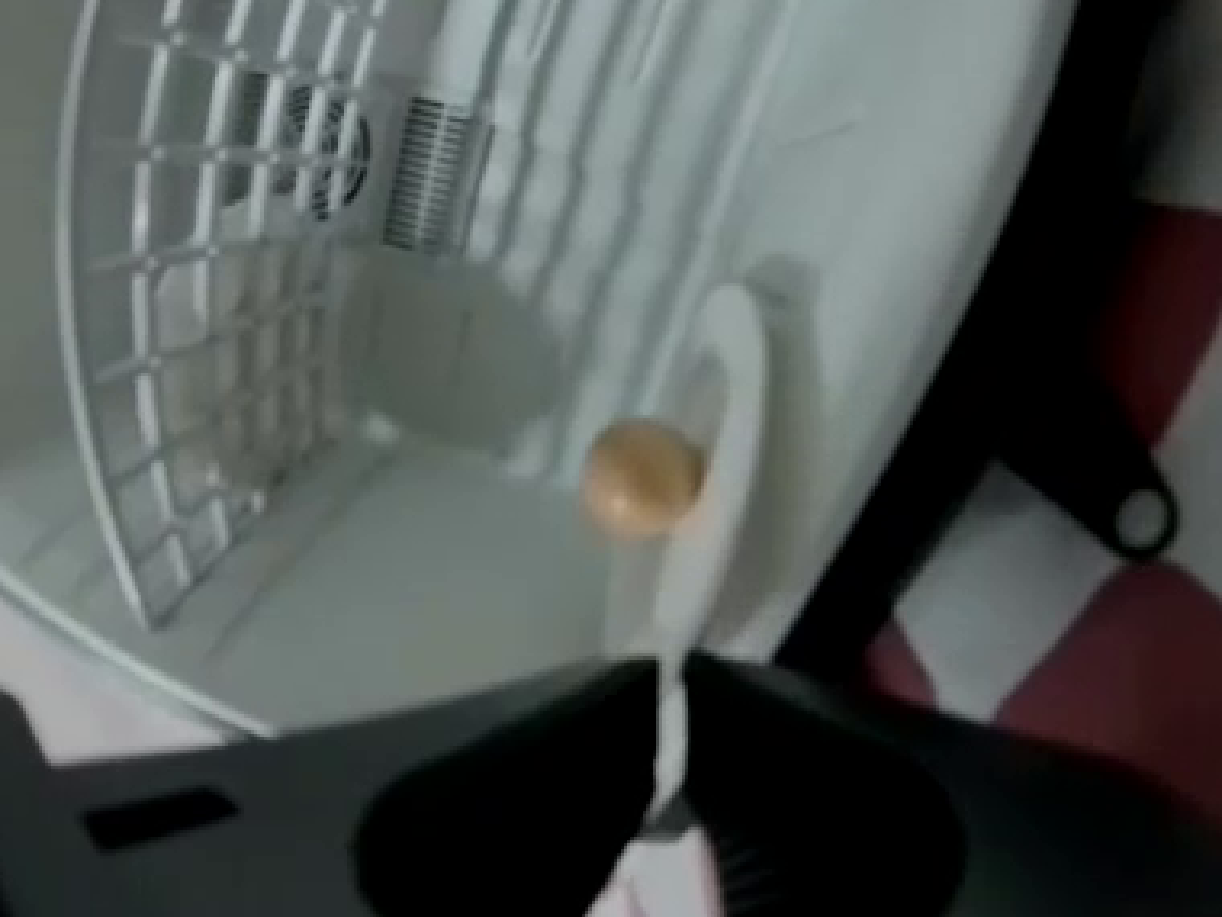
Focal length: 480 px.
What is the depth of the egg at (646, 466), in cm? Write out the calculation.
Real size: about 3.8 cm
Edges: (614, 531), (667, 425)
Size in pixels = sqrt((667 - 614)^2 + (531 - 425)^2) = 119 px
Depth = focal length * real size / size in pixels = 480 * 3.8 / 119 = 15.3 cm
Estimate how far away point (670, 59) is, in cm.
22.5
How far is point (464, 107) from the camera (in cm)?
23.0
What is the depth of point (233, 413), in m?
0.171
